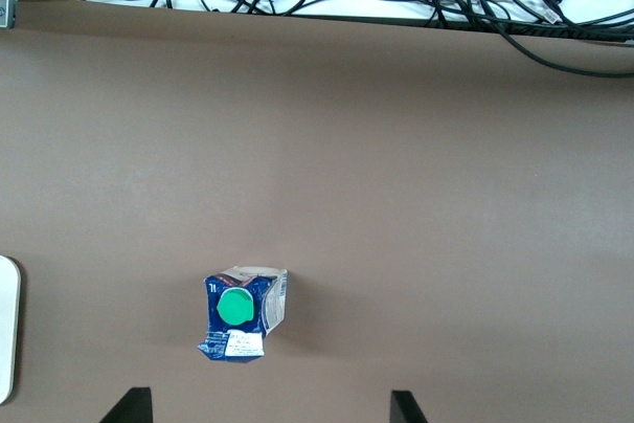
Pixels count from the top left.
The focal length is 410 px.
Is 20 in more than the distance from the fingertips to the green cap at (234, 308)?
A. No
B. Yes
B
